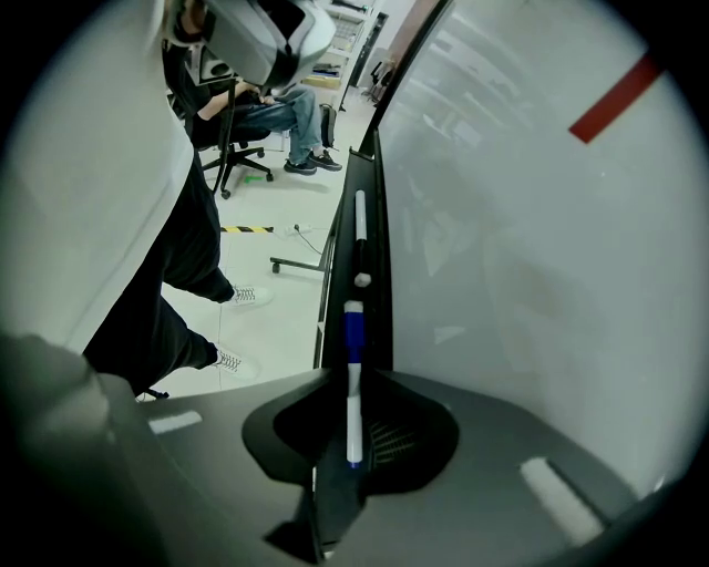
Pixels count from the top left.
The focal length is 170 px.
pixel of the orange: not found
camera-nearest of point x=312, y=313 and the whiteboard marker near x=352, y=389: the whiteboard marker near x=352, y=389
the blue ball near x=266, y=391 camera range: blue ball not visible
